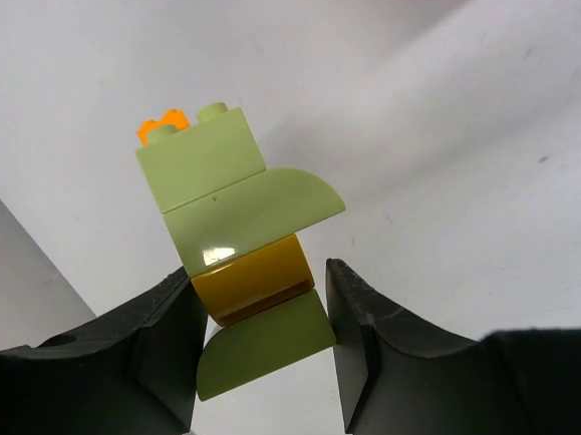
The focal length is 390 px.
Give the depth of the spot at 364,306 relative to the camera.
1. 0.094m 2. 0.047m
1.

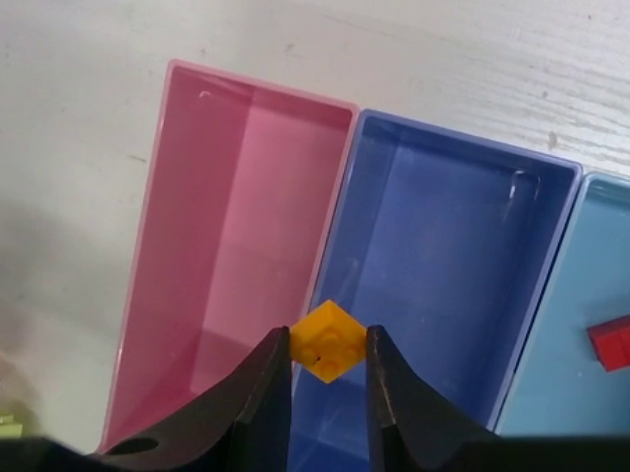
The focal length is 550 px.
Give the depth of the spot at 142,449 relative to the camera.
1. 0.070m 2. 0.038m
1.

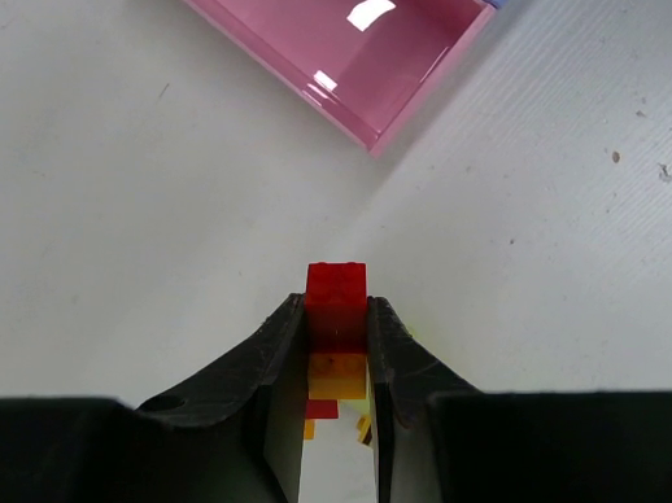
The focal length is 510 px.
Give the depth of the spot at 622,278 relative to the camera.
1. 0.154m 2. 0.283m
2.

